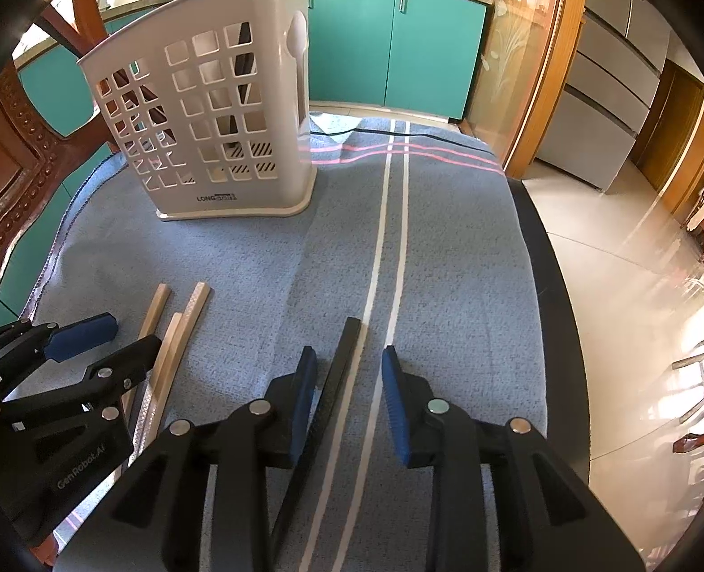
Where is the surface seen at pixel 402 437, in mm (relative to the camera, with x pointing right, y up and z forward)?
(15, -44, 70)

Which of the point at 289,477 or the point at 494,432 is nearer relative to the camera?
the point at 494,432

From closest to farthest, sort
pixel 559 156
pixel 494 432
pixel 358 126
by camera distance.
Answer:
1. pixel 494 432
2. pixel 358 126
3. pixel 559 156

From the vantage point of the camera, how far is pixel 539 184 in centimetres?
103.0

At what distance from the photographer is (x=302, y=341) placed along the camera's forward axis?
132mm

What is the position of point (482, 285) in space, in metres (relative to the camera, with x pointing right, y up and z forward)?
(0.071, 0.000, 0.138)

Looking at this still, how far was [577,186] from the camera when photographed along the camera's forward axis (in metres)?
1.090

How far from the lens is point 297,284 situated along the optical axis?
149 mm

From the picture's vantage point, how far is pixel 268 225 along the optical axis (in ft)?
0.575

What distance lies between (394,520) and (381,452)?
0.110 feet

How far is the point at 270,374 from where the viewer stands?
0.123m

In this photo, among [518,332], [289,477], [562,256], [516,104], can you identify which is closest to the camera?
[289,477]

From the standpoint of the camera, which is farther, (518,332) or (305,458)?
(518,332)

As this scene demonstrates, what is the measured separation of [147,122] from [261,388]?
0.552 ft

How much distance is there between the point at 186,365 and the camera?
0.122 m

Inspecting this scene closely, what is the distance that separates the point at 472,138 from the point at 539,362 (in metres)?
0.217

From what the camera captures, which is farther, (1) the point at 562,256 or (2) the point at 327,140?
(1) the point at 562,256

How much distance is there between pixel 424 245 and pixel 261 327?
0.330ft

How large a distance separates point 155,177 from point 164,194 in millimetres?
17

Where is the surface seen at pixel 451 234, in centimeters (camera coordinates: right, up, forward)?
(6.0, 3.1, 15.8)

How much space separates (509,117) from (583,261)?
0.620 m

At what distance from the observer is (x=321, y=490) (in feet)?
0.304

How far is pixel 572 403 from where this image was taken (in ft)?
1.623
